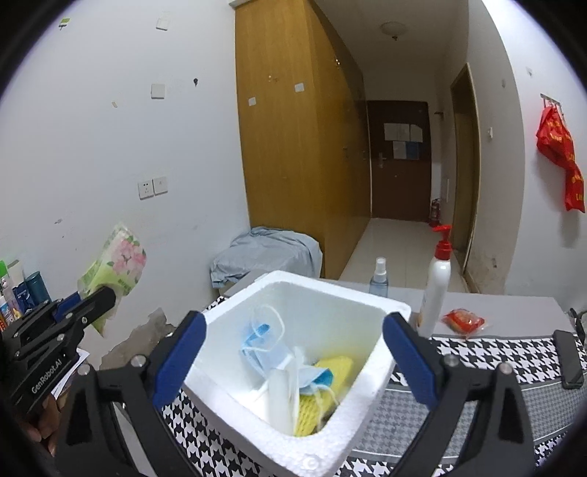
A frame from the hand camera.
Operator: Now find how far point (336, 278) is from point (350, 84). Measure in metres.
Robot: 2.15m.
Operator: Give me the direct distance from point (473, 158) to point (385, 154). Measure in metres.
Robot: 1.68m.
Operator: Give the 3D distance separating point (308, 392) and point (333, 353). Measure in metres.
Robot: 0.06m.
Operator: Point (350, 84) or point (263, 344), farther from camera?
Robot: Point (350, 84).
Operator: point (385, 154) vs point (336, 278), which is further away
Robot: Point (385, 154).
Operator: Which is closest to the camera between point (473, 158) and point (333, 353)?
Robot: Point (333, 353).
